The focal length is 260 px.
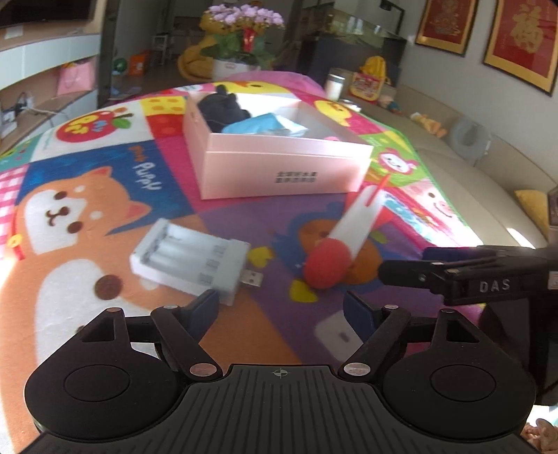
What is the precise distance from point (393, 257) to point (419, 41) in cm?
278.7

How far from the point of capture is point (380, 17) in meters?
2.126

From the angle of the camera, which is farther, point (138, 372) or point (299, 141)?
point (299, 141)

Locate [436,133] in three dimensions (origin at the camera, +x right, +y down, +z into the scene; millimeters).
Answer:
(1113, -687, 1521)

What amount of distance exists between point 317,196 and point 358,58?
241.7 centimetres

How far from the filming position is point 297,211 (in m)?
0.268

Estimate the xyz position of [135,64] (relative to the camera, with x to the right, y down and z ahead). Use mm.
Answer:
(-2283, -2630, 3052)

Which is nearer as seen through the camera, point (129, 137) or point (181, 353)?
point (181, 353)

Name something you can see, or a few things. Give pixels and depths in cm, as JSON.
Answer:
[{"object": "pink open box", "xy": [279, 164], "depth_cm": 25.2}, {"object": "blue packet", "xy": [263, 124], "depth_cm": 24.9}, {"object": "dark plush toy", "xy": [221, 108], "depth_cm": 30.3}, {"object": "sofa", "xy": [471, 168], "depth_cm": 125.4}, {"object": "white battery charger", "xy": [191, 258], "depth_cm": 16.8}]

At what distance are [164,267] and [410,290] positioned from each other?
0.675 feet

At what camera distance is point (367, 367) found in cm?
6.1

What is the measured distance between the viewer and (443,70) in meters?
1.654

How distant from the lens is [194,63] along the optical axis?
156.1 centimetres

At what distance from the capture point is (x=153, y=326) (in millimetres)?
82

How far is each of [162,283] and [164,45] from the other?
5.992m

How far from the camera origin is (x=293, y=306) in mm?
176

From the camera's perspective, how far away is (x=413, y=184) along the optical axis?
1.640ft

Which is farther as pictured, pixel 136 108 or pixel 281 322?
pixel 136 108
